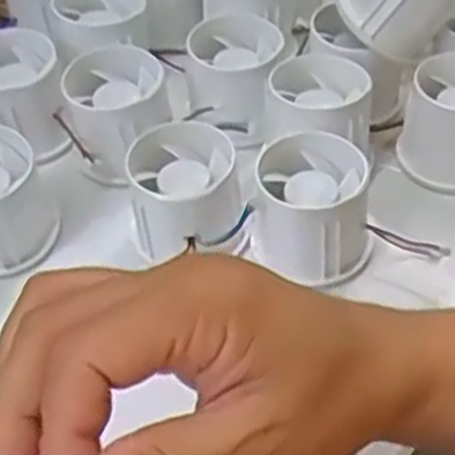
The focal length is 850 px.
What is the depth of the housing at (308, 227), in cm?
39.7
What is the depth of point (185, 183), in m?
0.379
